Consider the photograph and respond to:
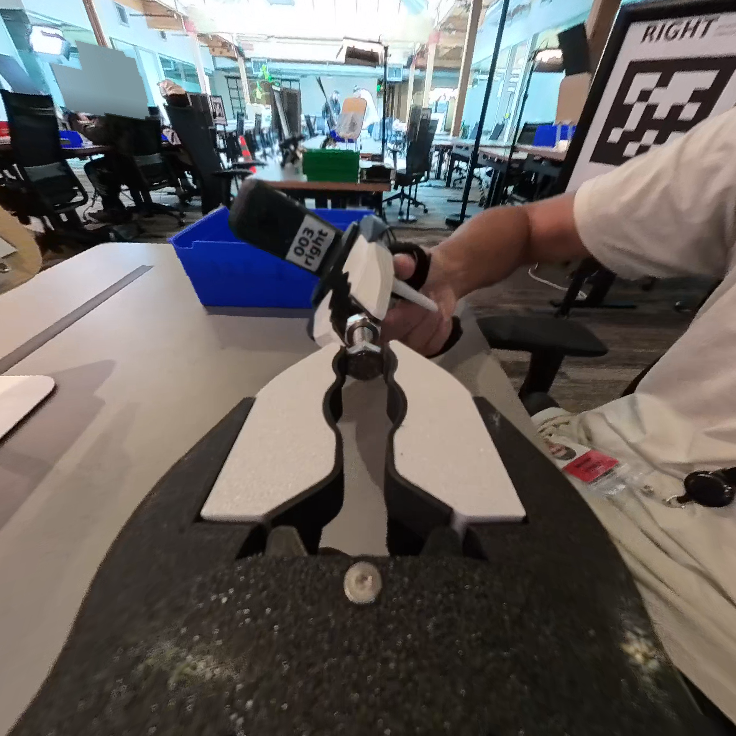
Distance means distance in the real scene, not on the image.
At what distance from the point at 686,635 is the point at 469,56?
7167 millimetres

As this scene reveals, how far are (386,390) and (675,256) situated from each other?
340 millimetres

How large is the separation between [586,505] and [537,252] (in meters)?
0.46

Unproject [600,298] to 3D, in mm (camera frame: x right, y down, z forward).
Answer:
(1530, -461, 2035)

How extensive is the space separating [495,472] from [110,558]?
0.08m

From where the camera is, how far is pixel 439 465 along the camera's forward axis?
73 mm

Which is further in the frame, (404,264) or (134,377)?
(134,377)

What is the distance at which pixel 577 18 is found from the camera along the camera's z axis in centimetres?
392.3

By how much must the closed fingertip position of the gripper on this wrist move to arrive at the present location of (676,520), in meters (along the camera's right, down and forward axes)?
(0.297, 0.156, 0.154)

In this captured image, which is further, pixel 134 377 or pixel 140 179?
pixel 140 179

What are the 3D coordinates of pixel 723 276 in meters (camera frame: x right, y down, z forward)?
(0.388, -0.100, 0.336)

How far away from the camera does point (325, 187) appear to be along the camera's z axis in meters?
1.55

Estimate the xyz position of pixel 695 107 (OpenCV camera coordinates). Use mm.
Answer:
(528, -420, 498)

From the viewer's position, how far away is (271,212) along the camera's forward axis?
0.760 ft

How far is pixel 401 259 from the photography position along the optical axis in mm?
223

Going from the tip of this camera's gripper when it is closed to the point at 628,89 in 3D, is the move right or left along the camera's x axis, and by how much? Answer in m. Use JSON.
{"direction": "right", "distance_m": 0.464}

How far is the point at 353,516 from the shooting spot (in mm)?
233

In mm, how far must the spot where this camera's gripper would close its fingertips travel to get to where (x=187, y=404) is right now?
259

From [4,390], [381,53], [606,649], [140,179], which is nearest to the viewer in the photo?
[606,649]

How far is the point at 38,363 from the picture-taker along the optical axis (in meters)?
0.36

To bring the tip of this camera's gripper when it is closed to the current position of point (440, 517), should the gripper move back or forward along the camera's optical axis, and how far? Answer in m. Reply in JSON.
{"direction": "back", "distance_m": 0.079}

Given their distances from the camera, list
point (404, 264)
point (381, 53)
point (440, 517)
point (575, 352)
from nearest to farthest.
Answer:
point (440, 517) → point (404, 264) → point (575, 352) → point (381, 53)

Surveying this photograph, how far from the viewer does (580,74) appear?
172.4 cm

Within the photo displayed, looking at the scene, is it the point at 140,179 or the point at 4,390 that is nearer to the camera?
the point at 4,390

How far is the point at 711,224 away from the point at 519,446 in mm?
402

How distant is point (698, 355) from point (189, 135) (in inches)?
98.31

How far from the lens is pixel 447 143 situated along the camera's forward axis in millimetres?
4456
